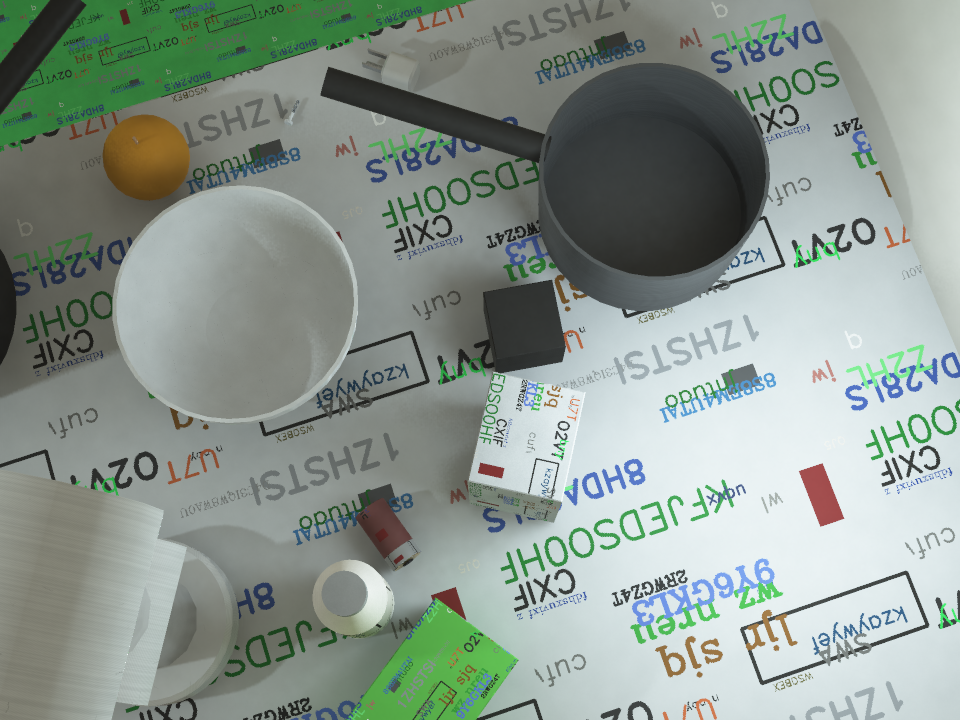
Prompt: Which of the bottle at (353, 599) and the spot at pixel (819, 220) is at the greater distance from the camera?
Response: Depth comparison of the bottle at (353, 599) and the spot at pixel (819, 220): the farther is the spot at pixel (819, 220).

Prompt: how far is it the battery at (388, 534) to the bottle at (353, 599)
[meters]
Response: The battery at (388, 534) and the bottle at (353, 599) are 0.113 meters apart.

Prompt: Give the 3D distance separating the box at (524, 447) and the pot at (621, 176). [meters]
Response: The distance of the box at (524, 447) from the pot at (621, 176) is about 0.281 meters.

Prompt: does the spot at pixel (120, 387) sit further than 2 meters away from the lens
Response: No.

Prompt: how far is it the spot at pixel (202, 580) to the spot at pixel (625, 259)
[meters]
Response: The distance from the spot at pixel (202, 580) to the spot at pixel (625, 259) is 0.408 meters.

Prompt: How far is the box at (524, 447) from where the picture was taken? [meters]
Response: Measured from the camera, the box at (524, 447) is 0.973 meters away.

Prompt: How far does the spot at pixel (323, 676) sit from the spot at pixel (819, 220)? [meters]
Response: The segment joining the spot at pixel (819, 220) and the spot at pixel (323, 676) has a length of 0.526 meters.

